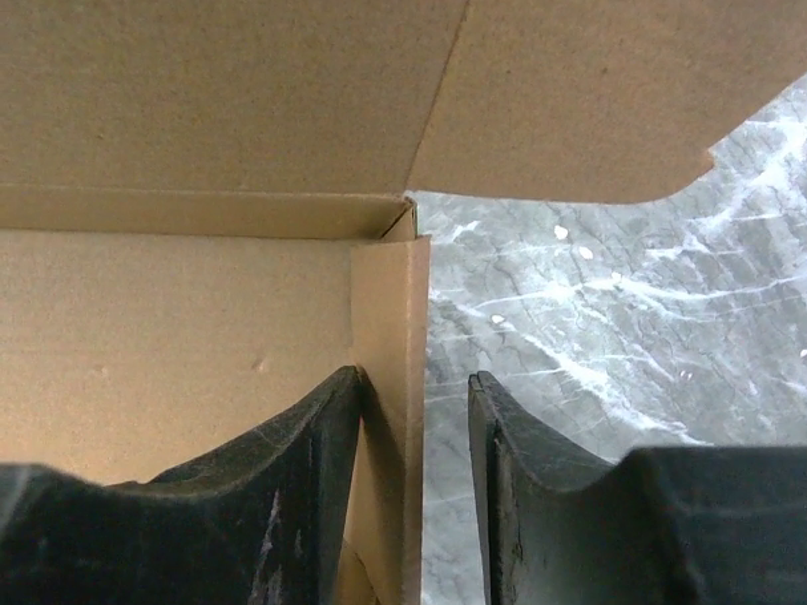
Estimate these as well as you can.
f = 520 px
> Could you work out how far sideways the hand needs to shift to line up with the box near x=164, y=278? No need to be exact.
Relative to the jaws, the side-to-side position of the box near x=164, y=278 is 80 mm to the left.
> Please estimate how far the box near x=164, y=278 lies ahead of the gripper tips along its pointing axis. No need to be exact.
Looking down the gripper's axis, the fingertips are behind the box near x=164, y=278 by 27 mm.
